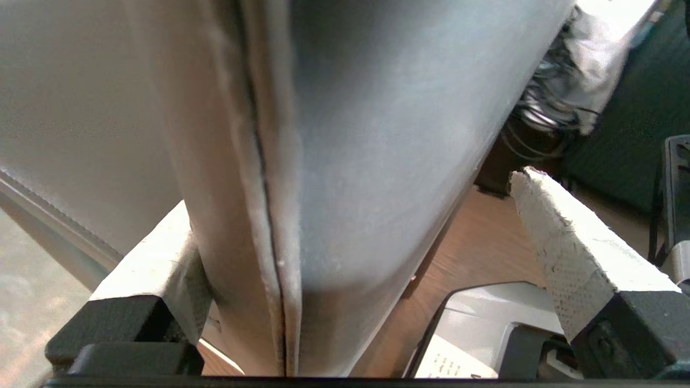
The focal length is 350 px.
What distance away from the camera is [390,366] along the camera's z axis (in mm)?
695

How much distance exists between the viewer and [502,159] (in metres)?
0.843
